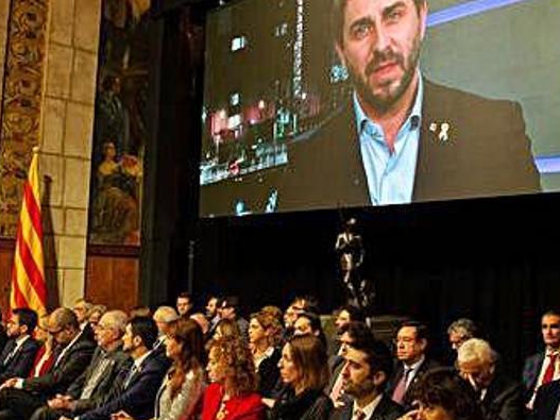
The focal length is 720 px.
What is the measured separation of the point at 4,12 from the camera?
7.90 metres

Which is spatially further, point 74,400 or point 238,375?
point 74,400

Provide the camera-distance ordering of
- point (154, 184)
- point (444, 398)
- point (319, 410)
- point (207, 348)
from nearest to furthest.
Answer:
point (444, 398) < point (319, 410) < point (207, 348) < point (154, 184)

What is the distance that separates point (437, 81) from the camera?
5.64 m

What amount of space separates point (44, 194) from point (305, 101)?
3171 mm

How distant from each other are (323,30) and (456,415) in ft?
16.4

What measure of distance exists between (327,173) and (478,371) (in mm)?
3388

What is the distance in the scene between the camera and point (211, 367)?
3453 millimetres

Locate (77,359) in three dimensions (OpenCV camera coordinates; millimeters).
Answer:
(-1415, 1047, 5092)

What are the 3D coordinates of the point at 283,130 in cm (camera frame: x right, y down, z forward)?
(3, -79, 712)

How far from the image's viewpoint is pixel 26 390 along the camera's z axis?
5.04 metres

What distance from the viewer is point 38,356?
224 inches

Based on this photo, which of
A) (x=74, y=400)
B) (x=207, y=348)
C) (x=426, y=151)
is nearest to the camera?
(x=207, y=348)

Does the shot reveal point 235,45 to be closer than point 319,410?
No

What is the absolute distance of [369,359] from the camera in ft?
9.81

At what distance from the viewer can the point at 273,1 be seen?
7.35m

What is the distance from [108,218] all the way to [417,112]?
14.0ft

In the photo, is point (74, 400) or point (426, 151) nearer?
point (74, 400)

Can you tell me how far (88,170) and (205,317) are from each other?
2.87m

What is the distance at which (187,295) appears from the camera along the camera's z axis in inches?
273

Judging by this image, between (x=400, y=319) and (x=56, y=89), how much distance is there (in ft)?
15.8

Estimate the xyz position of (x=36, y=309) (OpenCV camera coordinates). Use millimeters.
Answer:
(-2457, 1011, 7398)

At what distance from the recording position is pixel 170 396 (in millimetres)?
3936
